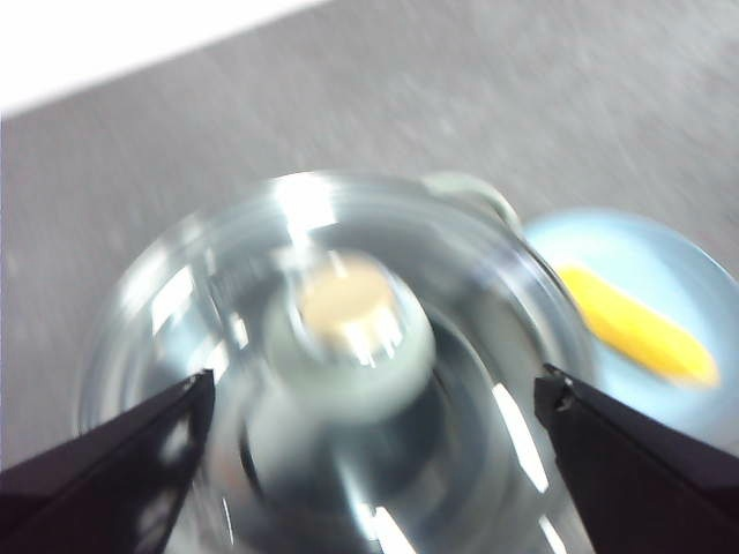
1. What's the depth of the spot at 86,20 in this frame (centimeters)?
54.4 centimetres
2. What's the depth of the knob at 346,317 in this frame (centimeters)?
20.8 centimetres
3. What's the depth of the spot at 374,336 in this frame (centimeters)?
21.1 centimetres
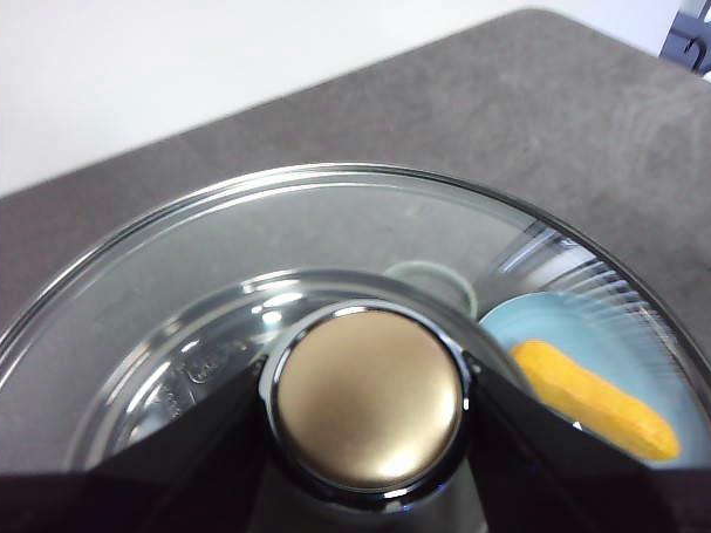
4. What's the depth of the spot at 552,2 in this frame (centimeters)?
101.8 centimetres
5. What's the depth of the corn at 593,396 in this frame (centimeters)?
41.1 centimetres
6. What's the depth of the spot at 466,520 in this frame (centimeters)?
13.0 centimetres
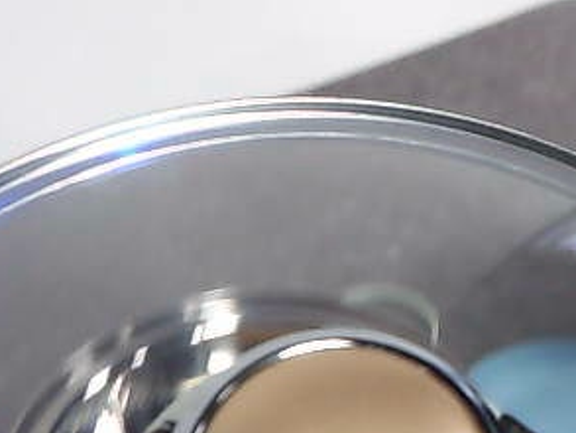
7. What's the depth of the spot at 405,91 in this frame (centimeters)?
101.0 centimetres
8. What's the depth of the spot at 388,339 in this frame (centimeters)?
10.9 centimetres
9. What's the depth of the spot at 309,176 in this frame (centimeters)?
20.4 centimetres
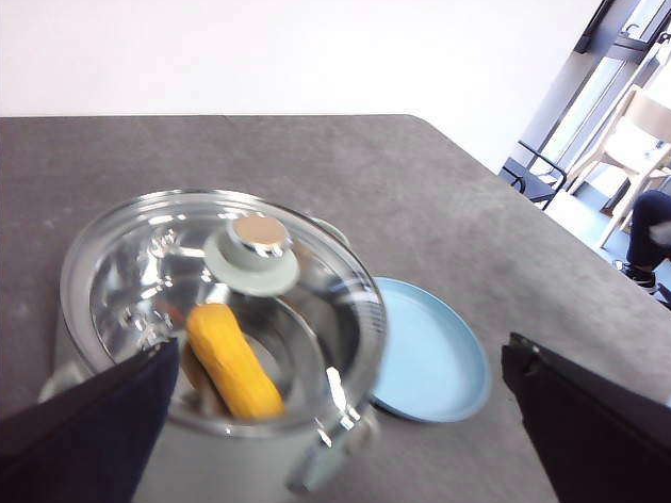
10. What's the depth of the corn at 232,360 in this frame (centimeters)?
38.0 centimetres
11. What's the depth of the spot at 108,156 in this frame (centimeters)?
67.7 centimetres
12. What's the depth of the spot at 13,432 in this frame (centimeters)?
8.3 centimetres
